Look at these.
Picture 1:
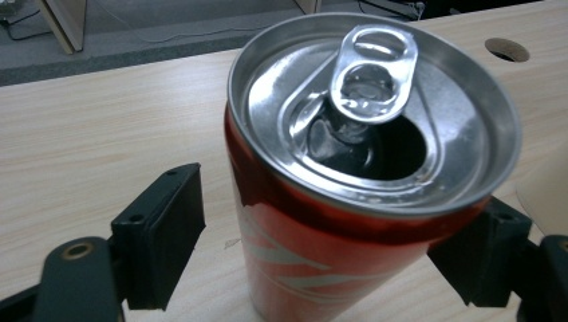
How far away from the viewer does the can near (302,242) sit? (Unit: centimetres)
~5.3 centimetres.
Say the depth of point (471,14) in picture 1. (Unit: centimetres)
~38.7 centimetres.
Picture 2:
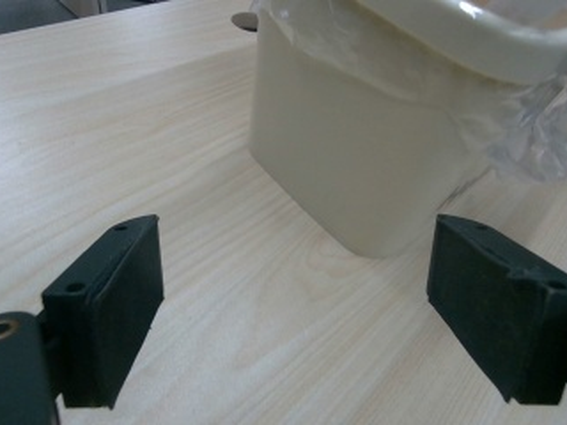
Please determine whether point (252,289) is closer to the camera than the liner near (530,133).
Nope.
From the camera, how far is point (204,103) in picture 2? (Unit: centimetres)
~31.8 centimetres.
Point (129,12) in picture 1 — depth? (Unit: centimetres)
~152.8 centimetres.
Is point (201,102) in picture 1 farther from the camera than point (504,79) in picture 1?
Nope.
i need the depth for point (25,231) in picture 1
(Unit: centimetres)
~18.2 centimetres.
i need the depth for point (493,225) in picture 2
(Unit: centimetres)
~29.0 centimetres.
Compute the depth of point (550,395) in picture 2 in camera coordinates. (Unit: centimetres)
~7.1 centimetres.
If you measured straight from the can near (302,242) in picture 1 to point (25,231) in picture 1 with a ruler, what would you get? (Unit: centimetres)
~21.3 centimetres.
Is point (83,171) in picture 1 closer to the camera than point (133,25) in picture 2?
Yep.
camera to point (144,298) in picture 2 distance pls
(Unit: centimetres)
~8.6 centimetres.
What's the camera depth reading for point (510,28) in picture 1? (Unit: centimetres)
~37.0 centimetres.
